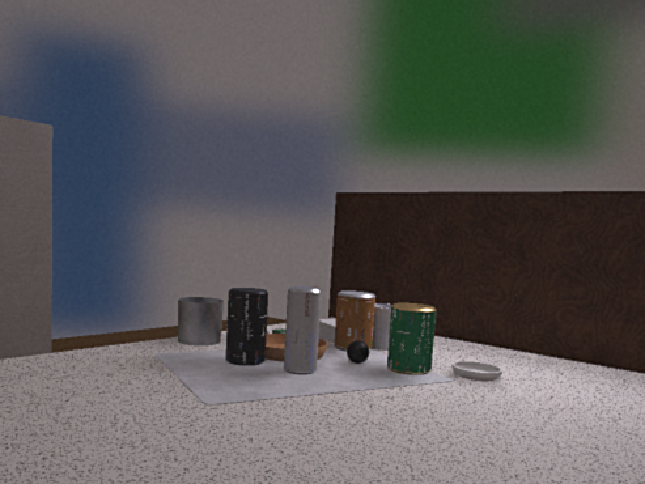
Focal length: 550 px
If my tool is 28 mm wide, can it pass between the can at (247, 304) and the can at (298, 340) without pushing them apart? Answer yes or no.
Yes
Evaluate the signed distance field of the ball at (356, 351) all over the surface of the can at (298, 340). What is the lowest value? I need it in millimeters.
79 mm
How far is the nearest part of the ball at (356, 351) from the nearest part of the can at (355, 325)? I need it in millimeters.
67 mm
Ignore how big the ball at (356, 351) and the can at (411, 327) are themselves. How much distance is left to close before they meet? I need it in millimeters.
33 mm
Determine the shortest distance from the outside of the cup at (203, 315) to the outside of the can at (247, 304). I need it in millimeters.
106 mm
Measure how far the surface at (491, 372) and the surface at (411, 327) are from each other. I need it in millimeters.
171 mm
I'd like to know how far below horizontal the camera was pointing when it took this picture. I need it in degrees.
1 deg
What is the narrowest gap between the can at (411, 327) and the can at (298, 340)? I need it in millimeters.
127 mm
